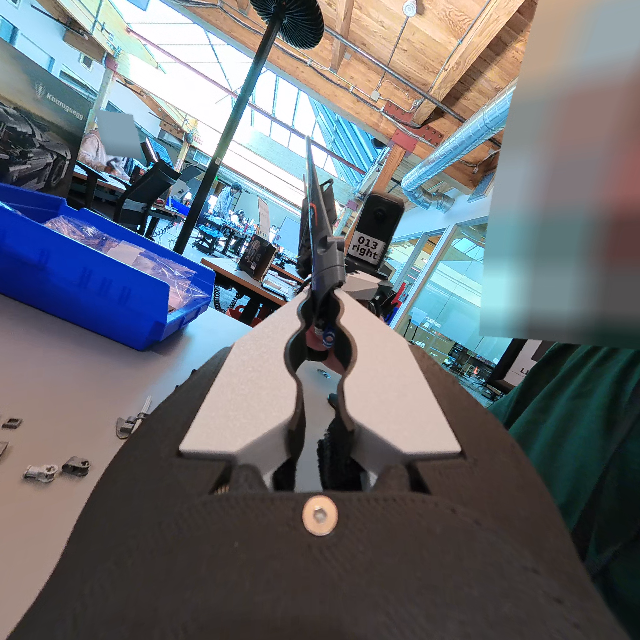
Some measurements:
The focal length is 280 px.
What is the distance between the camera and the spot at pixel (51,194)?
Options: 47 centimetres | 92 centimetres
47 centimetres

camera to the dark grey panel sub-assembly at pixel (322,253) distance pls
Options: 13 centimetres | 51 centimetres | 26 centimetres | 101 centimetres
13 centimetres

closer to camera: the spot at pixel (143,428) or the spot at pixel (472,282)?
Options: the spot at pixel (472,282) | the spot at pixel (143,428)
the spot at pixel (143,428)

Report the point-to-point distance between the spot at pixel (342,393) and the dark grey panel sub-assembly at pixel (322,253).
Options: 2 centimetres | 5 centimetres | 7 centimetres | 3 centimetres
7 centimetres

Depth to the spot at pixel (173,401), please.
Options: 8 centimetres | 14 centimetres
8 centimetres

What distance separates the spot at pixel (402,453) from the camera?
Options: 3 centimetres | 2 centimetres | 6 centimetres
6 centimetres

